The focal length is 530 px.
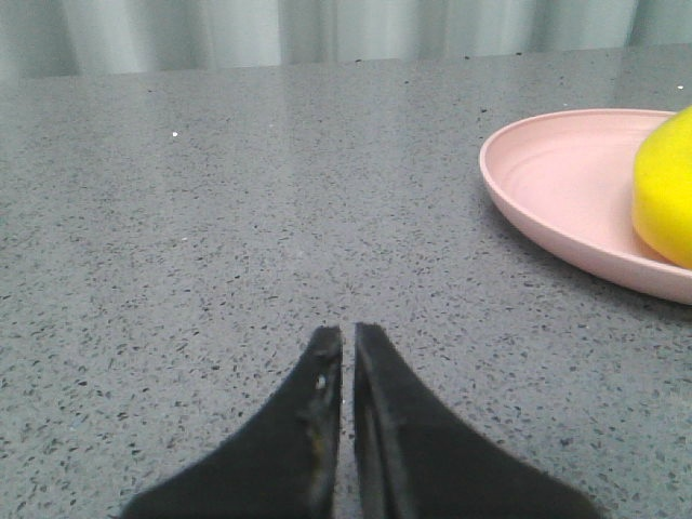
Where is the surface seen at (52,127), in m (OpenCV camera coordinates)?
(-0.234, -0.088, 0.427)

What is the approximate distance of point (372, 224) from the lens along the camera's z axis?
0.924ft

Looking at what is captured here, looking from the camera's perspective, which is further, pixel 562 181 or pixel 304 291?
pixel 562 181

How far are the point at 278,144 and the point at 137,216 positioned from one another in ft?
0.414

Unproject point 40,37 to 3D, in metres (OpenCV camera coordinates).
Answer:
(-0.300, -0.196, 0.528)

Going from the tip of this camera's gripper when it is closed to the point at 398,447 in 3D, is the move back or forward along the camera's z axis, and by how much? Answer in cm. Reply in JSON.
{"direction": "back", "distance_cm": 5.0}

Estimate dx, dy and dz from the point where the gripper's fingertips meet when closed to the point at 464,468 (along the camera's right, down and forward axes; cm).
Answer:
(1.4, -0.7, -5.6)

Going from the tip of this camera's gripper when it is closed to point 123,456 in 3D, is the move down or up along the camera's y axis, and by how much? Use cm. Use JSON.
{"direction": "down", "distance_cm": 3.3}

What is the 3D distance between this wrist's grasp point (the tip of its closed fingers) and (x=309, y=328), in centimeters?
9.6

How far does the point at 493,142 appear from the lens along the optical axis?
11.99 inches

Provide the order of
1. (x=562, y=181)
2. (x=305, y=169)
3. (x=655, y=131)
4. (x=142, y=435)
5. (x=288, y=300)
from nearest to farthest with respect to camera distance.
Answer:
1. (x=142, y=435)
2. (x=288, y=300)
3. (x=655, y=131)
4. (x=562, y=181)
5. (x=305, y=169)

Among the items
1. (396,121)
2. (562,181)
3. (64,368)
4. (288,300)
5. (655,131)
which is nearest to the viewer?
(64,368)

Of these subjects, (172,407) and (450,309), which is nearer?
(172,407)

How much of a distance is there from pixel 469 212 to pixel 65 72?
475mm

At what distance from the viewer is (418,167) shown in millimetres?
345

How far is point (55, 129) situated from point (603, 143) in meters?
0.398

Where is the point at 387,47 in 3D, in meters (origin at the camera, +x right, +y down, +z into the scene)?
(0.045, -0.209, 0.587)

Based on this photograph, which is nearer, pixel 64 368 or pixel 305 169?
pixel 64 368

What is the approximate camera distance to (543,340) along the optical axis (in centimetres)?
20.3

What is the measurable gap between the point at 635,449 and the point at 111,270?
220mm

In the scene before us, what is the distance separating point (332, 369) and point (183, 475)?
35mm

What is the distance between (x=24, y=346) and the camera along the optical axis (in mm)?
206

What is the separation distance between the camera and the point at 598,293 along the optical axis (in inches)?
8.92

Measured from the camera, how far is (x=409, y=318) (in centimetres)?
21.5

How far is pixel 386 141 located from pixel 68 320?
24.3cm

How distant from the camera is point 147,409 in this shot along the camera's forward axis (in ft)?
0.585

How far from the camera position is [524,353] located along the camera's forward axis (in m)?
0.197
